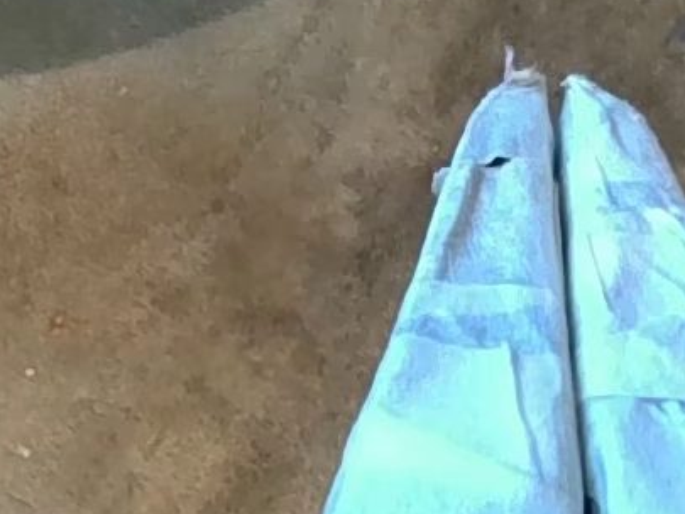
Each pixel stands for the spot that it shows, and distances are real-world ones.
Going straight from pixel (146, 340) to pixel (180, 26) covers 17.3 centimeters.
The distance from the camera to pixel (261, 92) is 60.1 centimeters.
In this image, the depth of pixel (180, 26) is roughly 60.4 centimeters.
Pixel (24, 198) and pixel (227, 266) sit about 11.8 centimeters from each other.
The range from the camera to pixel (117, 479) is 62.6 centimeters.
The z-distance from the camera to pixel (227, 266) is 61.0 centimeters.
